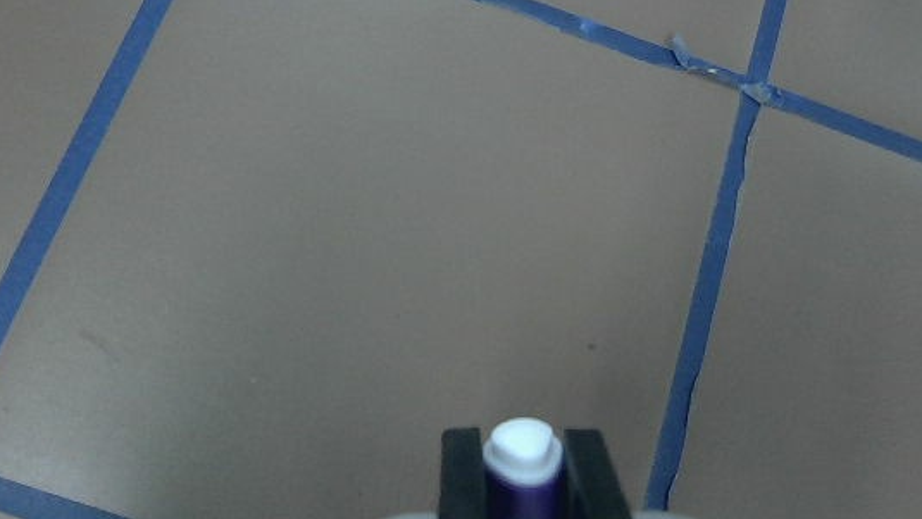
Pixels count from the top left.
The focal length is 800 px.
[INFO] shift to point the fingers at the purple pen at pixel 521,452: left by 1 mm / up by 13 mm
